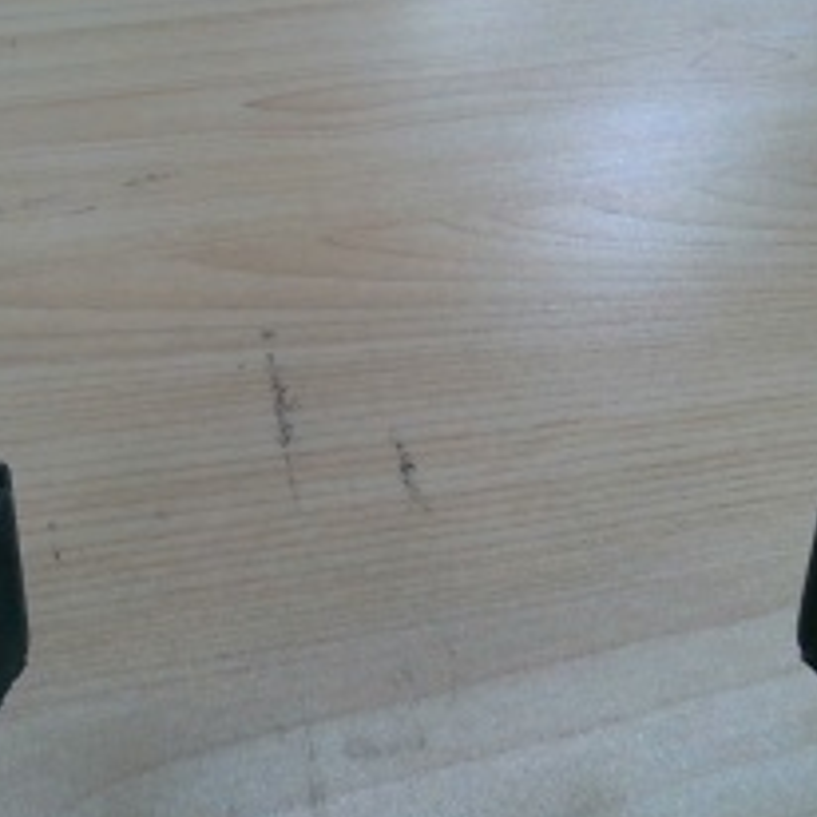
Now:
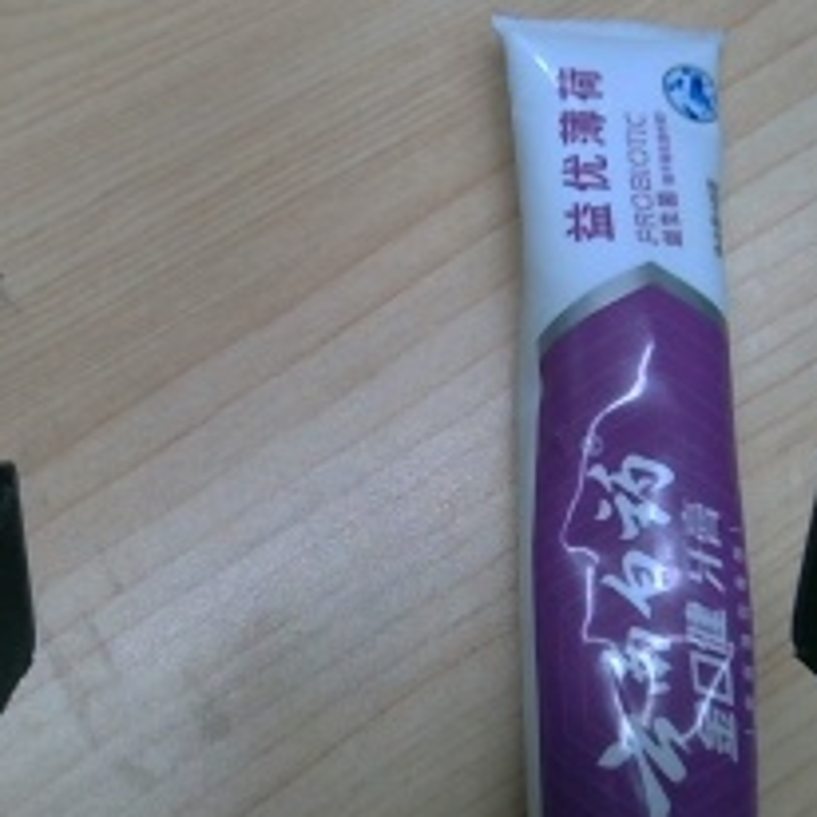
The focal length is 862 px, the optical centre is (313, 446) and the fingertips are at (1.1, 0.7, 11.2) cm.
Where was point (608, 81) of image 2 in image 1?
out of view
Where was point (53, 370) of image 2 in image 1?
[458, 589]
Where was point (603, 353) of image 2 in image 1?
out of view
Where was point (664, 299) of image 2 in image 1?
out of view
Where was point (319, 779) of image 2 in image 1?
out of view
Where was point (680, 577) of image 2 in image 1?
out of view
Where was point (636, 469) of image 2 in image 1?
out of view
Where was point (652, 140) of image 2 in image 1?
out of view
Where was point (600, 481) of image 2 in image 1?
out of view
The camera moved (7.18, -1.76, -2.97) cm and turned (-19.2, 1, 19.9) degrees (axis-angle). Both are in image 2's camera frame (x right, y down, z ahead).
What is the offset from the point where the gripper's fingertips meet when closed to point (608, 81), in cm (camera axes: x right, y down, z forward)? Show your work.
Same point in image 1: out of view, so can't triangulate
Depth by eye ≈ 15.8 cm
Right of the camera = (x - centre x) · depth / focal length = (608 - 313) · 15.8 / 862 = 5.4 cm
Down from the camera = (y - centre y) · depth / focal length = (81 - 446) · 15.8 / 862 = -6.7 cm
From the fingertips = (right, down, depth) - fingertips = (5.4, -6.7, 15.8) - (1.1, 0.7, 11.2) = (4.3, -7.4, 4.6) cm
Between the fingers? no
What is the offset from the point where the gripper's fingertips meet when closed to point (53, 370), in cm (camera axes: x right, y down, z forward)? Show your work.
Same point in image 1: (458, 589)
Lens distortion: small
Corrected for the turn = (458, 589) rotated by (19.2, -1, -19.9) degrees = (434, 247)
Shift in x = 434 - 53 = 381 px
Pixels from centre = 434 - 313 = 121 px
Depth = (focal length · move right - pixels from centre · move ahead) / shift = (862 · 7.18 - 121 · (-2.97)) / 381 = (6189.16 - (-359.37)) / 381 = 6548.53 / 381 = 17.2 cm
Right of the camera = (x - centre x) · depth / focal length = (53 - 313) · 17.2 / 862 = -5.2 cm
Down from the camera = (y - centre y) · depth / focal length = (370 - 446) · 17.2 / 862 = -1.5 cm
From the fingertips = (right, down, depth) - fingertips = (-5.2, -1.5, 17.2) - (1.1, 0.7, 11.2) = (-6.3, -2.2, 6.0) cm
Between the fingers? no
